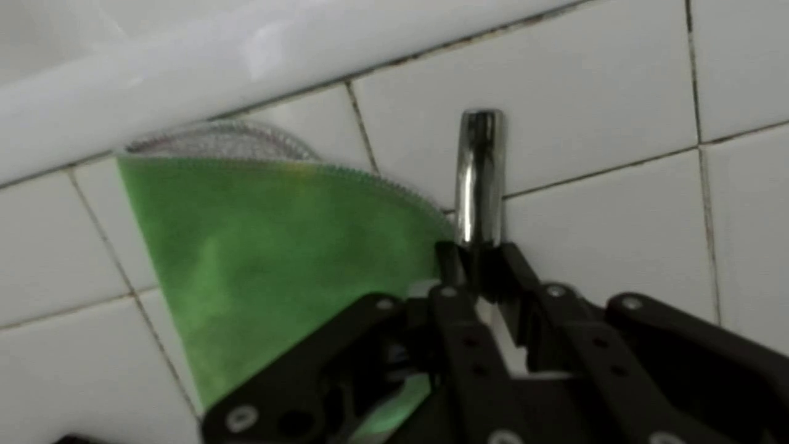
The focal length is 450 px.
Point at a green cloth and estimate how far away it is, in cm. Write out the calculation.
Pixel: (277, 246)
Edge pixels: (158, 278), (414, 191)
Apparent size = √((414 − 158)² + (278 − 191)²) = 270 px
True size ≈ 9.7 cm
Distance from the camera = focal length × true size / apparent size = 450 × 9.7 / 270 = 16.2 cm
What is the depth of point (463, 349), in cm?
9.5
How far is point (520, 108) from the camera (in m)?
0.15
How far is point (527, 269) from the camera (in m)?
0.14
